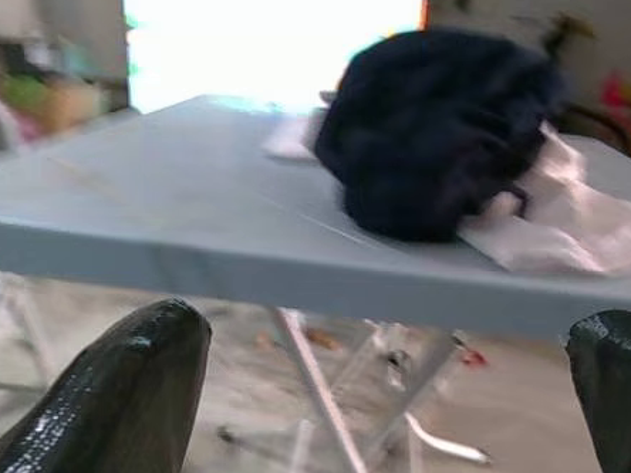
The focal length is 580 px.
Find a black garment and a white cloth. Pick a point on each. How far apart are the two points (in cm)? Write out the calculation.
Black garment: pixel (429, 132), depth ≈ 39.8 cm
White cloth: pixel (577, 227), depth ≈ 39.5 cm
Gap in the image plane ≈ 12.1 cm
Depth gap = 39.8 - 39.5 = 0.3 cm
Straight-line distance = √(gap in the image plane² + depth gap²) = √(12.1² + 0.3²) = 12.1 cm
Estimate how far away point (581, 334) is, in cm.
9.9
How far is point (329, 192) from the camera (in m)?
0.477
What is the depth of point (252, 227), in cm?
39.4
